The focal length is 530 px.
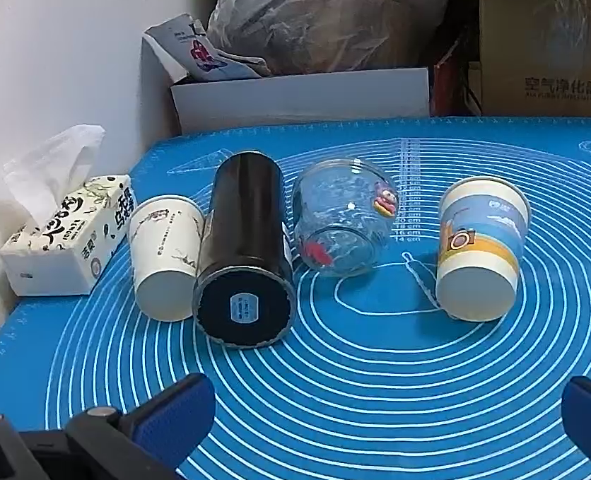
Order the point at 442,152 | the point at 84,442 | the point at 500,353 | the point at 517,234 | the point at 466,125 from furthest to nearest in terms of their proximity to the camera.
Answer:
the point at 466,125 → the point at 442,152 → the point at 517,234 → the point at 500,353 → the point at 84,442

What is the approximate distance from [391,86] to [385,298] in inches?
14.12

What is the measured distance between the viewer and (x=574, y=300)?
0.331m

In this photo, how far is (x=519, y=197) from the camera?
13.90 inches

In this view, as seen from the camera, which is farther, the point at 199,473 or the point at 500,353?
the point at 500,353

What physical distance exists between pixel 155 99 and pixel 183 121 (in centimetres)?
5.6

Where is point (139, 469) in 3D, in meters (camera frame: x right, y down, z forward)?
(-0.026, 0.036, 0.076)

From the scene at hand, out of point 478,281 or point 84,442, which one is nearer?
point 84,442

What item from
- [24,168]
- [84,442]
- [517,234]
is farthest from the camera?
[24,168]

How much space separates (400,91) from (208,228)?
36.6 centimetres

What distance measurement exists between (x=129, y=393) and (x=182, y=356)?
46 mm

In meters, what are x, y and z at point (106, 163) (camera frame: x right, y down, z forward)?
(-0.236, -0.093, 0.620)

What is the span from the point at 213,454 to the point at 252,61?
1.700 ft

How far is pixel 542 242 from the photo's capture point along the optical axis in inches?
15.54

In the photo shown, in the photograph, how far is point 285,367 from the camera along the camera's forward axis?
33.2cm

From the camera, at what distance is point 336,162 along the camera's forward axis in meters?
0.386

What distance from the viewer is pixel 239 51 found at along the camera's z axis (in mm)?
714

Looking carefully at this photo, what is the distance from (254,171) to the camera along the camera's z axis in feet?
1.441

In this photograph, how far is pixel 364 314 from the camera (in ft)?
1.185

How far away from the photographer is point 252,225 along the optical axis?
365mm

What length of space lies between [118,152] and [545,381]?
559 mm

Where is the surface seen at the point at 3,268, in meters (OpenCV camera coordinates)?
(-0.278, 0.025, 0.445)

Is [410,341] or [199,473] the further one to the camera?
[410,341]
